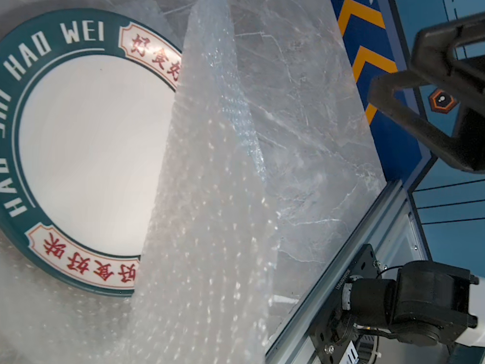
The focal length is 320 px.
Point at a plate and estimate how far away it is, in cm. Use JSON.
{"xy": [73, 89], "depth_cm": 24.1}
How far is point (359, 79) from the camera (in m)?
0.628
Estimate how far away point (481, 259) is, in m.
0.637
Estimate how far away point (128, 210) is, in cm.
26.0
